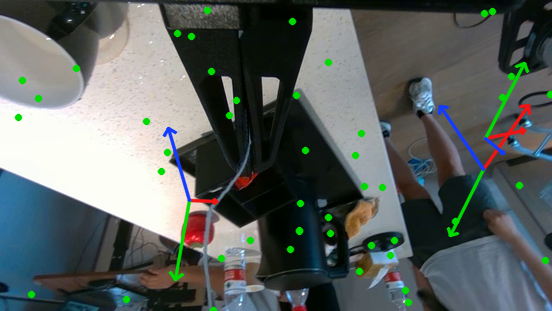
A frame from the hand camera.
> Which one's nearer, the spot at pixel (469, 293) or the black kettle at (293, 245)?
For the spot at pixel (469, 293) versus the black kettle at (293, 245), closer to the camera is the black kettle at (293, 245).
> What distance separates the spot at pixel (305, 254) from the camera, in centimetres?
The camera is separated from the spot at pixel (305, 254) by 48.9 centimeters.
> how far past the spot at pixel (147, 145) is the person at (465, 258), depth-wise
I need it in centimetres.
The range offset of the person at (465, 258) beyond the spot at pixel (147, 145) is 62.8 centimeters.
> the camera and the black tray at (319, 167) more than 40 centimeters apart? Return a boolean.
true
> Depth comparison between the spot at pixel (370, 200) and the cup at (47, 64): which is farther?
Of the spot at pixel (370, 200) and the cup at (47, 64), the more remote from the camera is the spot at pixel (370, 200).
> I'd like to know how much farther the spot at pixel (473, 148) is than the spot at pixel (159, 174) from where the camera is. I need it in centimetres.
The range offset of the spot at pixel (473, 148) beyond the spot at pixel (159, 174) is 164.4 centimeters.
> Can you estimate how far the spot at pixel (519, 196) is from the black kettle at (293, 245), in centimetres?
Taking depth into account, the black kettle at (293, 245) and the spot at pixel (519, 196) are 250.1 centimeters apart.
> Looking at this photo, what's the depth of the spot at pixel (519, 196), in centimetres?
The camera is separated from the spot at pixel (519, 196) by 213.6 centimeters.
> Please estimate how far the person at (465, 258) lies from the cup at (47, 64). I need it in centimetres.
A string stretched from the person at (465, 258) to the cup at (47, 64) would measure 136.4 centimeters.
